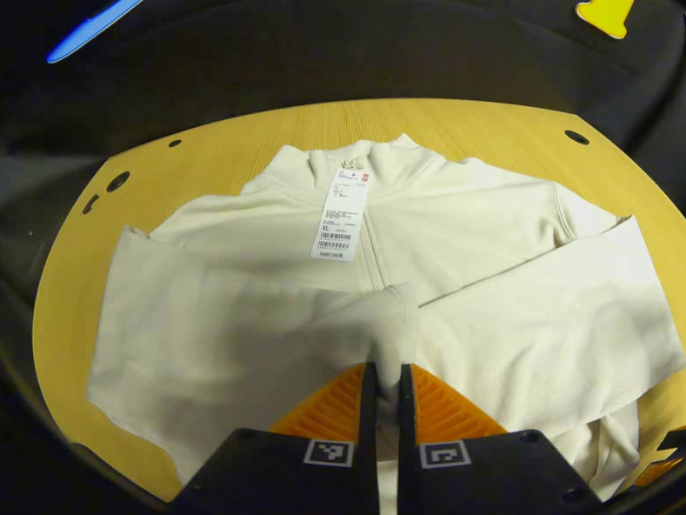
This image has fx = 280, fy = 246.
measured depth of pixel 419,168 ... 11.0in.
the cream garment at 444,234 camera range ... 8.4in.
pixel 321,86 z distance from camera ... 15.0in.
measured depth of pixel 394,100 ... 16.4in.
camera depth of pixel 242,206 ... 10.5in.
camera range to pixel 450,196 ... 9.5in.
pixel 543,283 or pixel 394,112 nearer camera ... Pixel 543,283.
